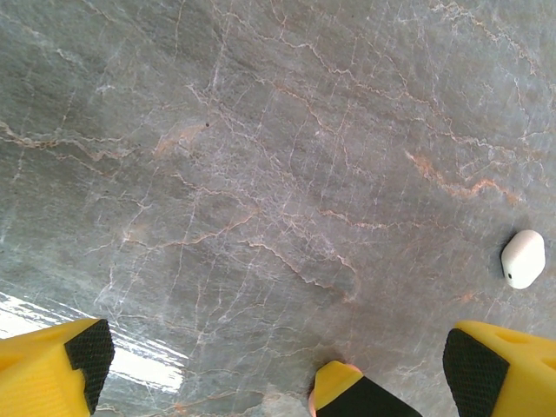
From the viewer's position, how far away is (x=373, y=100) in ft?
0.622

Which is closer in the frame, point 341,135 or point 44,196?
point 44,196

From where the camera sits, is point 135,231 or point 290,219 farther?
point 290,219

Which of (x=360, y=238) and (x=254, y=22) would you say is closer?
(x=254, y=22)

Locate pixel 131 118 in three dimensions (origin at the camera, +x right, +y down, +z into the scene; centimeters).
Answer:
(-5.5, -3.5, 13.1)

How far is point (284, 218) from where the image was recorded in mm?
182

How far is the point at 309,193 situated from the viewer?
186 millimetres

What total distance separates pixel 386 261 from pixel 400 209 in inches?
1.47

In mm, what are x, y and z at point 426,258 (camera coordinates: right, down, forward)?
(118, 38, 264)

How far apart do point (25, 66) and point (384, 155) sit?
17.7cm

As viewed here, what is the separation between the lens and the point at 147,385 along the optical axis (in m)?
0.170

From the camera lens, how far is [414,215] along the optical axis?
0.789 ft

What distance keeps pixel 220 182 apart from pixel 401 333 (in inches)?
8.30

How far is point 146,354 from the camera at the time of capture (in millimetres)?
164

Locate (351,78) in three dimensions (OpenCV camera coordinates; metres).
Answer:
(0.040, -0.068, 0.178)

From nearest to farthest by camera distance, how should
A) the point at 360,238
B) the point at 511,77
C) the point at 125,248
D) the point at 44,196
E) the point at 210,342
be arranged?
the point at 44,196 → the point at 125,248 → the point at 210,342 → the point at 360,238 → the point at 511,77

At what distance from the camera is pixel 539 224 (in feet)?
1.172

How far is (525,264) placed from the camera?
31.9 centimetres

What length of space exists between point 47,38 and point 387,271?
0.227m

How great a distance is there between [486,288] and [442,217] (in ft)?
0.437

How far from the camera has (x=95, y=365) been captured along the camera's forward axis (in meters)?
0.086

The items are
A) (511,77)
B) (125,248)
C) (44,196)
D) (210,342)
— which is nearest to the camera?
(44,196)

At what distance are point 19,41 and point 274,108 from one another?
0.097 meters
